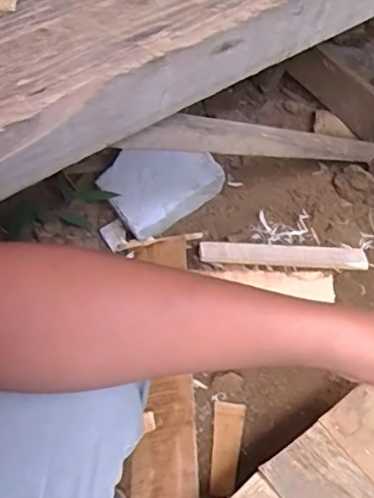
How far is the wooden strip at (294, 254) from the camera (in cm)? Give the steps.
Edge pixels: (198, 252), (367, 260)
Actual size: about 29.6 cm
Size in the image = sqrt((367 - 198)^2 + (260 - 252)^2) = 169 px
Focal length: about 560 px
Depth = focal length * actual size / size in the image = 560 * 29.6 / 169 = 98.1 cm
